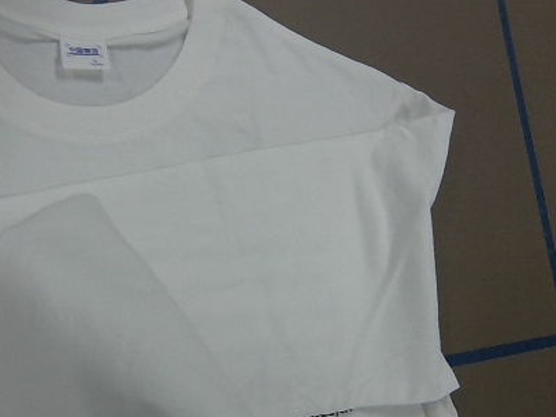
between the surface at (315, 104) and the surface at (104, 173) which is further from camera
surface at (315, 104)
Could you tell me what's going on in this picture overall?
A white crew-neck T-shirt lies on a brown surface with blue lines on it. There is a crease running across the shirt, a small label inside its collar, and a bit of dark printing peeking in at the bottom edge. A pale, rounded shape covers the lower left, but it's hard to tell whether it is a fold of cloth or something else.
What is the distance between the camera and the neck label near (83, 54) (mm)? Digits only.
420
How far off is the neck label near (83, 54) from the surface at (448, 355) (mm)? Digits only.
351
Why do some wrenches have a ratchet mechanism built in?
A ratchet lets you keep turning a fastener by swinging the handle back and forth, without lifting the wrench off and repositioning it.
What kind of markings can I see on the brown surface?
The brown surface is marked with straight dark blue lines.
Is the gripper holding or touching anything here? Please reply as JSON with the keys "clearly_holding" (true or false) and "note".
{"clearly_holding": false, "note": "No clear grasp is visible; a pale rounded shape at the lower left lies over the white shirt, but it is unclear whether it is part of the gripper or fabric."}
